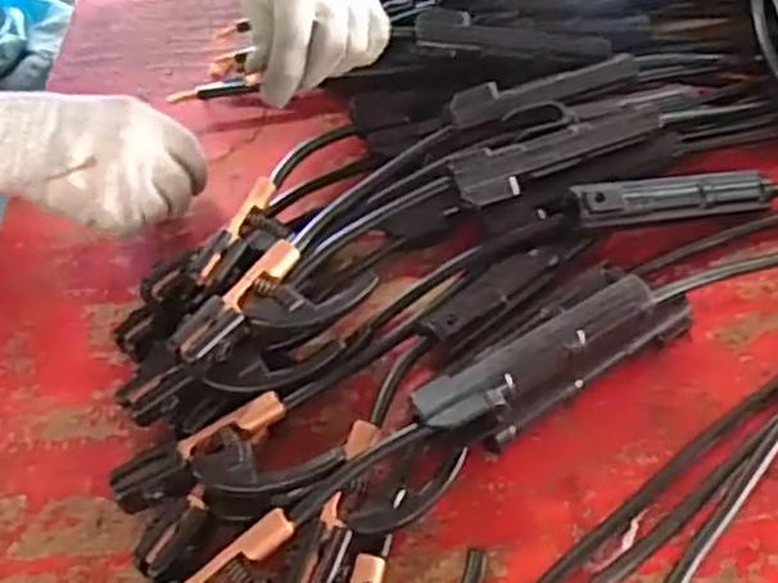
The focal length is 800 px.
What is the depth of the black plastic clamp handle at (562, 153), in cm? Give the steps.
Edge pixels: (456, 187), (660, 126)
Real span ~ 14.3 cm
Apparent span = sqrt((660 - 456)**2 + (187 - 126)**2) = 213 px
Depth = focal length * real span / apparent span = 800 * 14.3 / 213 = 53.7 cm
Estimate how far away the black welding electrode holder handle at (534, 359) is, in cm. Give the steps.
Edge pixels: (436, 428), (682, 295)
Real span ~ 16.4 cm
Apparent span = sqrt((682 - 436)**2 + (428 - 295)**2) = 280 px
Depth = focal length * real span / apparent span = 800 * 16.4 / 280 = 46.9 cm
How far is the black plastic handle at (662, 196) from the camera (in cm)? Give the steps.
Edge pixels: (576, 207), (777, 190)
Real span ~ 13.7 cm
Apparent span = sqrt((777 - 576)**2 + (207 - 190)**2) = 202 px
Depth = focal length * real span / apparent span = 800 * 13.7 / 202 = 54.3 cm
